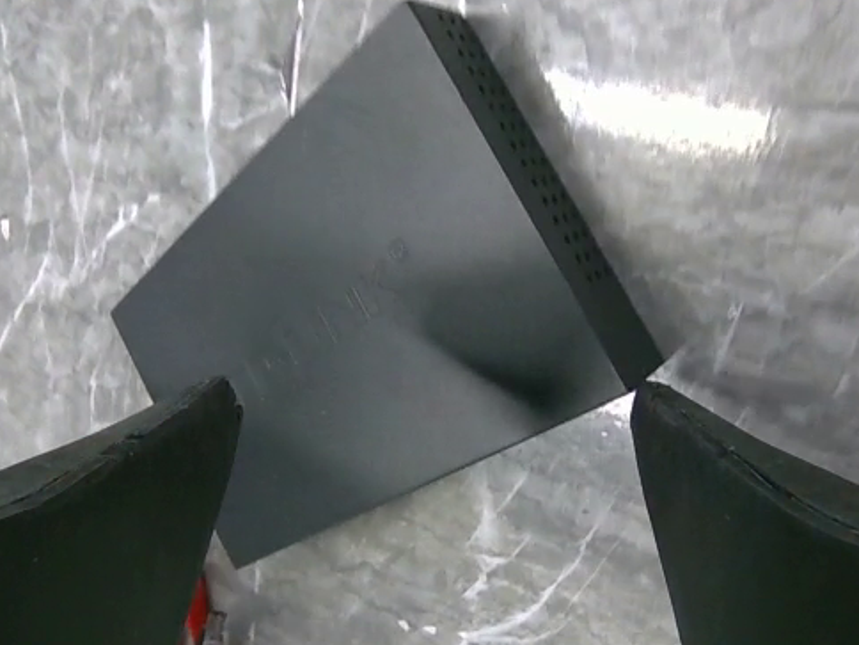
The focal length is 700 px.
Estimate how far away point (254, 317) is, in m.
0.20
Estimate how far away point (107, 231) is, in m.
0.28
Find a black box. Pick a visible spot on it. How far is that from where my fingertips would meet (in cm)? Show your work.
Where the fingertips would meet: pixel (431, 397), depth ≈ 14.9 cm
Black box: pixel (401, 292), depth ≈ 17.1 cm
Forward = object depth - fingertip depth = 17.1 - 14.9 = 2.2 cm
Right of the fingertips ≈ -0.8 cm
Down from the fingertips ≈ -2.3 cm
Straight-line distance = √(forward² + right² + down²) = √(2.2² + (-0.8)² + (-2.3)²) = 3.3 cm
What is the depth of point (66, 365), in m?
0.32
